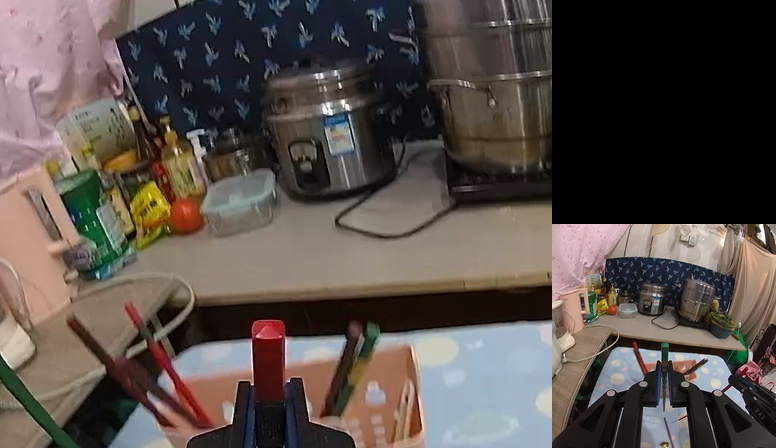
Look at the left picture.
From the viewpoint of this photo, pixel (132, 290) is 73.1 cm away.
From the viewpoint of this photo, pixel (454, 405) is 40.5 cm away.
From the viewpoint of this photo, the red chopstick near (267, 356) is 10.0 cm away.
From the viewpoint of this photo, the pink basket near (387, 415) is 32.9 cm away.
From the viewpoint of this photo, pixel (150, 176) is 108.0 cm away.
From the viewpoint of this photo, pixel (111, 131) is 119.4 cm away.
